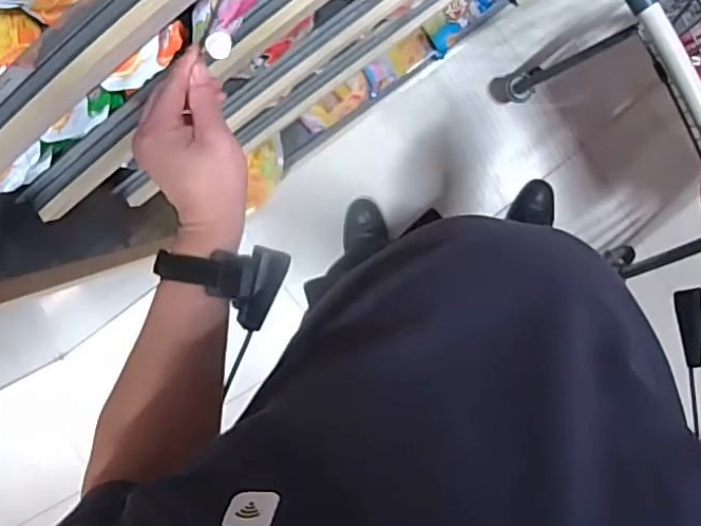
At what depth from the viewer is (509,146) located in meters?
1.488

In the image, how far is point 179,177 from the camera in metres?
0.486

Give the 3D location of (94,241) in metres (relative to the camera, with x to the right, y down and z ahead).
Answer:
(-0.470, -0.039, 1.138)

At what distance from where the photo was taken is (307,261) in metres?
1.519

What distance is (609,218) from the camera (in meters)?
1.464

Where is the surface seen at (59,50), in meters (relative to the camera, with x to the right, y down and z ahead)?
(-0.207, -0.156, 0.421)

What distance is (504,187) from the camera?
4.929ft

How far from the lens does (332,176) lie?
1.520 metres

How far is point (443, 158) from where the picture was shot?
150.0 centimetres

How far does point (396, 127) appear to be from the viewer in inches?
58.44

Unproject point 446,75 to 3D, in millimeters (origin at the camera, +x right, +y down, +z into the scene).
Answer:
(233, -422, 1451)

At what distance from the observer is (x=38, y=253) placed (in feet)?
3.307
